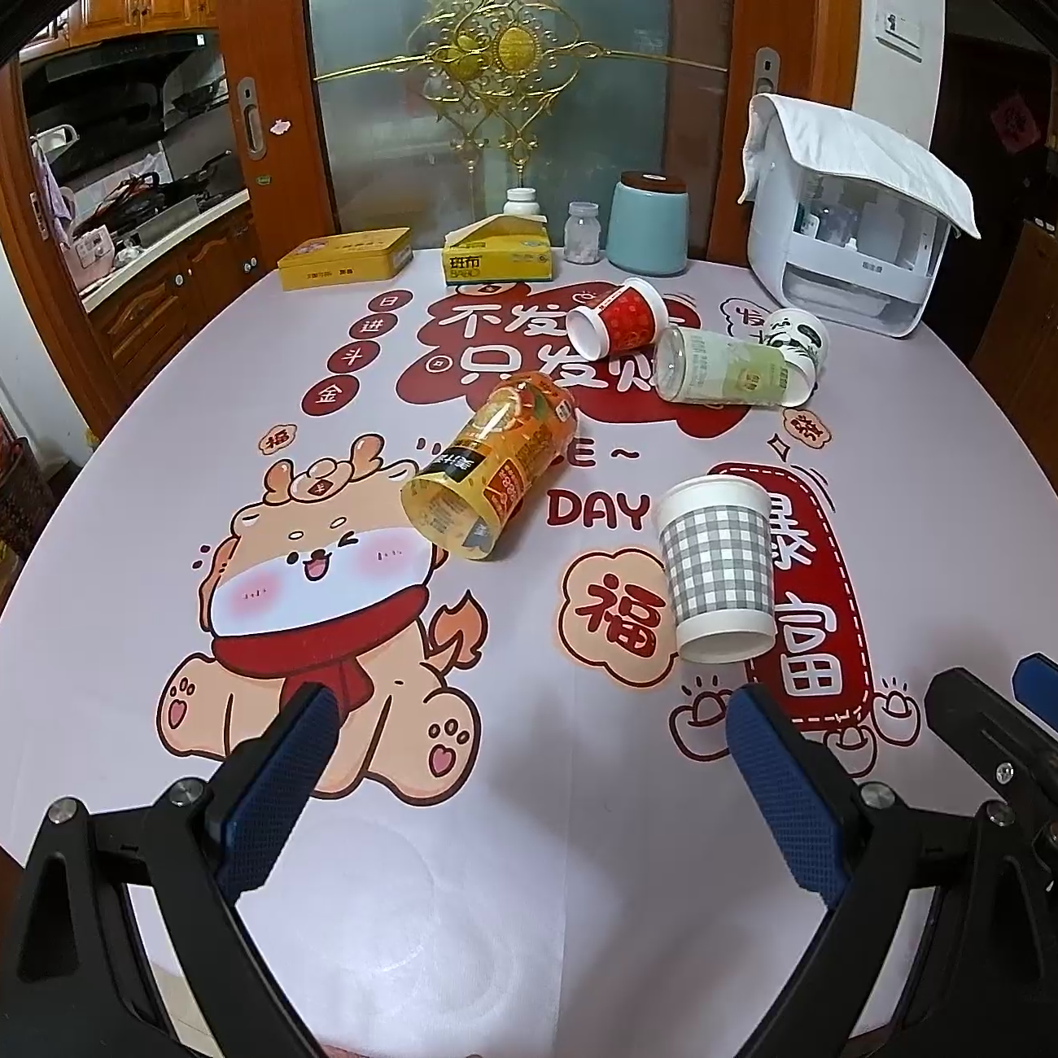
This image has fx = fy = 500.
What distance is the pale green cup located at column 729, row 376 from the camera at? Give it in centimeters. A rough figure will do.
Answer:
36 cm.
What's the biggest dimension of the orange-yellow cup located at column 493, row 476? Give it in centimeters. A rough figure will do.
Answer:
13 cm.
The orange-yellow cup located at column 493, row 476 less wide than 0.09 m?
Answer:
Yes.
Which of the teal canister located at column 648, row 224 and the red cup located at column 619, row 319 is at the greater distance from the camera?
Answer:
The teal canister.
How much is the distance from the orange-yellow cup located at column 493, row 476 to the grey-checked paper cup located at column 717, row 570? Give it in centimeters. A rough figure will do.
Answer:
13 cm.
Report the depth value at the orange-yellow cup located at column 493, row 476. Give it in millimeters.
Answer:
278 mm.
